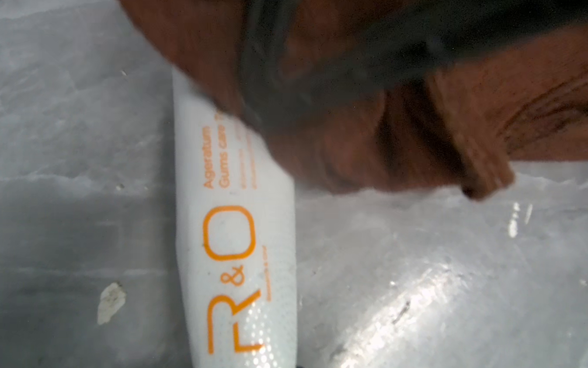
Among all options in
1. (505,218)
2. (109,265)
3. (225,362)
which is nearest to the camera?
(225,362)

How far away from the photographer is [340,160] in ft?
0.31

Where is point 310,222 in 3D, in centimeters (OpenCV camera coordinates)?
(0.5, 1.3, 10.7)

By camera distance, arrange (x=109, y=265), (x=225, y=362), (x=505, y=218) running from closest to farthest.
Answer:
(x=225, y=362), (x=109, y=265), (x=505, y=218)

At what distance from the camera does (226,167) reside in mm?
86

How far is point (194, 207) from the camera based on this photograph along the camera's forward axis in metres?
0.08

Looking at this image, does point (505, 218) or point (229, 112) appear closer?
point (229, 112)

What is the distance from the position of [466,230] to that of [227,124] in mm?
93

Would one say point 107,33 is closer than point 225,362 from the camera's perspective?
No

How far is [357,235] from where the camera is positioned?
0.11 metres

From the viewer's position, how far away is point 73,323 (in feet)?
0.29

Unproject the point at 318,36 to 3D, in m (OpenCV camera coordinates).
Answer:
(0.005, -0.032, 0.074)

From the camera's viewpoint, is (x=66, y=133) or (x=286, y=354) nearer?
(x=286, y=354)

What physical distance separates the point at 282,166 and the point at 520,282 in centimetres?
9.5

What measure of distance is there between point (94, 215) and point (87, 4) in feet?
0.27

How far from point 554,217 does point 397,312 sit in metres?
0.07

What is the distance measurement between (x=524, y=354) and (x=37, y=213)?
17.8cm

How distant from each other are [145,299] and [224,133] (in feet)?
0.20

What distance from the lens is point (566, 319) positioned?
0.370 ft

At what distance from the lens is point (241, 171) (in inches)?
3.43

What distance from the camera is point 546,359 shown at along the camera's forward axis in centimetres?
10.8

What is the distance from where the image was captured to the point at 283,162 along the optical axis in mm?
96

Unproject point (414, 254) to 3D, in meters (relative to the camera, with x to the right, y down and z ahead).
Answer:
(0.042, 0.024, 0.110)
